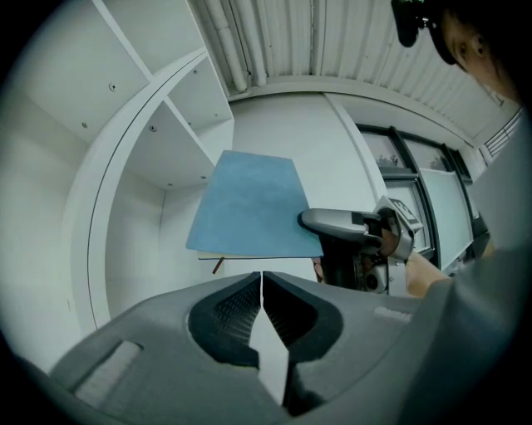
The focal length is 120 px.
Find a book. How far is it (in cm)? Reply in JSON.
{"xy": [253, 199], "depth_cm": 16.7}
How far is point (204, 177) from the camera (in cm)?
33.3
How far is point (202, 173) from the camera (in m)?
0.315
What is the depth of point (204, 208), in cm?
14.5
